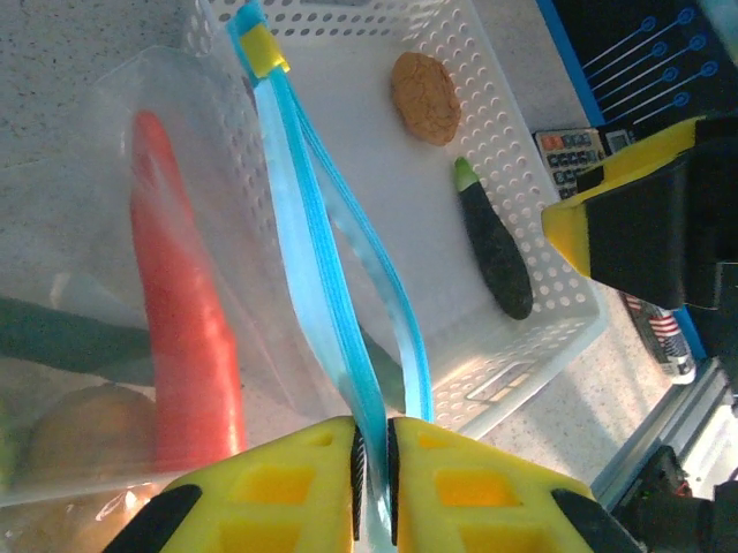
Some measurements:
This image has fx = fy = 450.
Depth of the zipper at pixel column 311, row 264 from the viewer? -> 9.1 centimetres
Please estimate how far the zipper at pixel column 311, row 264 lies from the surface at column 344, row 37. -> 36.9 centimetres
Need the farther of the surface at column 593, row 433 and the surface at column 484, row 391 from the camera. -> the surface at column 593, row 433
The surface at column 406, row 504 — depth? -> 6.2 centimetres
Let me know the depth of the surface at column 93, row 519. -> 22.3 centimetres
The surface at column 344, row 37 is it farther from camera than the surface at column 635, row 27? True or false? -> false
